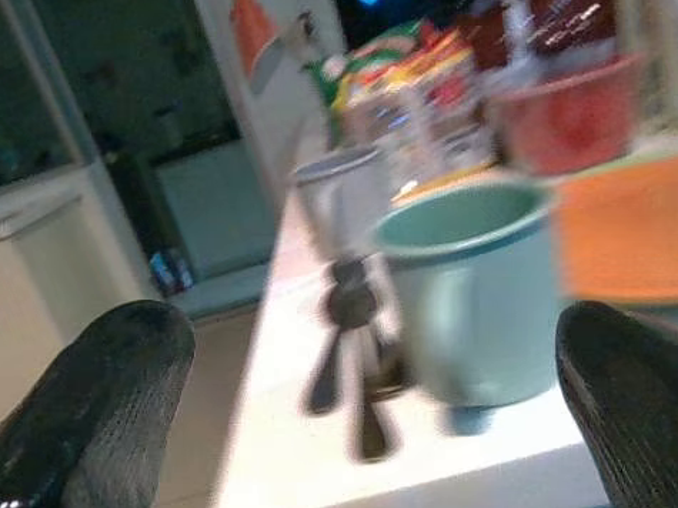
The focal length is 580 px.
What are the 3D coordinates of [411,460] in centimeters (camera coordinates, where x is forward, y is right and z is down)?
(23.9, 3.0, 8.6)

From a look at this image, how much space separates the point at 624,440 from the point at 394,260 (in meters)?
0.164

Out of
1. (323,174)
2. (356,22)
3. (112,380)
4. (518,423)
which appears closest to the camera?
(112,380)

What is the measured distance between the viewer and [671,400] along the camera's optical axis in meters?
0.070

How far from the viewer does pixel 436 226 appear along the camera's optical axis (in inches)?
11.87

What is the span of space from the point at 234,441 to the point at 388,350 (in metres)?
0.093

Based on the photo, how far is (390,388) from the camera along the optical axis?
0.932 ft

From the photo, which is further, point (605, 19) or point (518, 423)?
point (605, 19)

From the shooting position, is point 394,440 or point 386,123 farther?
point 386,123

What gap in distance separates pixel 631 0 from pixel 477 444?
1.578 feet

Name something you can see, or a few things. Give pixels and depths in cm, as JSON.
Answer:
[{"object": "teal mug", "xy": [477, 286], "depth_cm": 23.3}]

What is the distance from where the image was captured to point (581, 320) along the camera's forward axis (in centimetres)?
9.4

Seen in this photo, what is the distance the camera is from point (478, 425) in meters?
0.246

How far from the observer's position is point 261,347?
377mm

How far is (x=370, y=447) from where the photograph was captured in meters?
0.251

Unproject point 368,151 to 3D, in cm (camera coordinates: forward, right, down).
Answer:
(51.4, 2.6, -8.9)

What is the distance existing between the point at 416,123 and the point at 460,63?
0.073 metres

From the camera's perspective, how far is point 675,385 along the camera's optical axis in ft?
0.230
